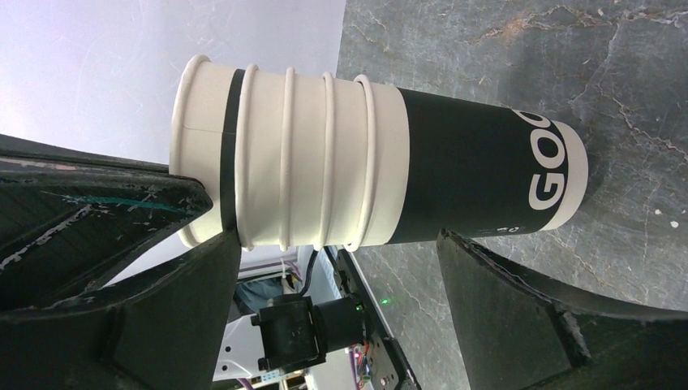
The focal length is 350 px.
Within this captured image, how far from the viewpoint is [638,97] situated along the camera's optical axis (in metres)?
0.155

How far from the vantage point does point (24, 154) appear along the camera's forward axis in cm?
10.8

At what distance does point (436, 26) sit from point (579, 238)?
187mm

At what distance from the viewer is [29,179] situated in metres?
0.099

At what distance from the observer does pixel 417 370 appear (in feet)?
1.214

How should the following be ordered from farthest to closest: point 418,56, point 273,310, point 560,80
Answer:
point 273,310
point 418,56
point 560,80

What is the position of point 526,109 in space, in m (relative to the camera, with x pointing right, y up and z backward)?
(0.111, 0.052, -0.209)

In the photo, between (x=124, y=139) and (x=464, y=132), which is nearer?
(x=464, y=132)

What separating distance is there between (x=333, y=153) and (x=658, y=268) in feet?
0.509

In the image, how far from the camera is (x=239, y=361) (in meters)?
0.374

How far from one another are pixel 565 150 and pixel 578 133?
1.13 inches

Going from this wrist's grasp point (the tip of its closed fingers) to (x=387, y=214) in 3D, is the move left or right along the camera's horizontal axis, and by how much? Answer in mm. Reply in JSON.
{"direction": "right", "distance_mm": 20}

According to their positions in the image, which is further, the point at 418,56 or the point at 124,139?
the point at 124,139

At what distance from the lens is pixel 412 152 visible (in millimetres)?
139

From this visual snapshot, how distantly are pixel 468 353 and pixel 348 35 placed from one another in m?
0.401

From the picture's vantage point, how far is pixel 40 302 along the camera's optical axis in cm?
11.5

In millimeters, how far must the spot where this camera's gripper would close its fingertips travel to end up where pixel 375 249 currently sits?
290

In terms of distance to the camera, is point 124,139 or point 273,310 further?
point 124,139

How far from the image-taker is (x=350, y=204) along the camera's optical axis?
0.456 feet

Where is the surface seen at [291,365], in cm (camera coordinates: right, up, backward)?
(-5.8, -19.4, -40.2)

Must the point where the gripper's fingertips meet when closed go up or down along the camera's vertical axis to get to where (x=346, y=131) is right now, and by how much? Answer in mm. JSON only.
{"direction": "up", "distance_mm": 41}

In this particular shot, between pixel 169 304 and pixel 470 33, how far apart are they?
0.248 metres

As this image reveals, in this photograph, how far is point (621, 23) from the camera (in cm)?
15.8

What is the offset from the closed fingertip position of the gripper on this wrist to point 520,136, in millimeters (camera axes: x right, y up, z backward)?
(82, 44, -8)

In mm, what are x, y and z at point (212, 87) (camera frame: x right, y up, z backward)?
(-49, 41, -132)

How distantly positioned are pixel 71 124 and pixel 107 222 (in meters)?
0.487

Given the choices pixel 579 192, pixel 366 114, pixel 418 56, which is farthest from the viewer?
pixel 418 56
